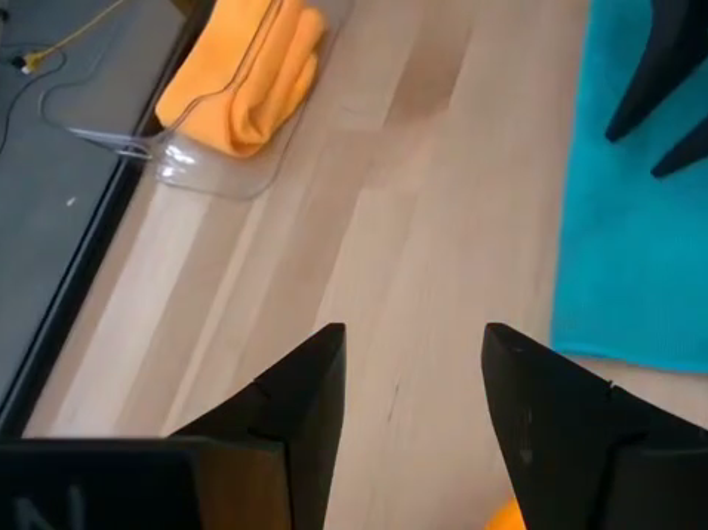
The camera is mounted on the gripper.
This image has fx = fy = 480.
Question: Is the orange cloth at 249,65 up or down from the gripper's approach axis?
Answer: up

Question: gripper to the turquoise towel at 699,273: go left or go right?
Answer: right

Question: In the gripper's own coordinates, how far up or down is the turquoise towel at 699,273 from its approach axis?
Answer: down by 3.4 centimeters

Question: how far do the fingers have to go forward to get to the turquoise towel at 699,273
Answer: 14.6 centimeters

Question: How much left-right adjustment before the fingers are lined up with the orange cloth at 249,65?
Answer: left by 11.2 centimeters

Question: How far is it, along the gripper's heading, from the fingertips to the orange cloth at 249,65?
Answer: 33.5 centimeters

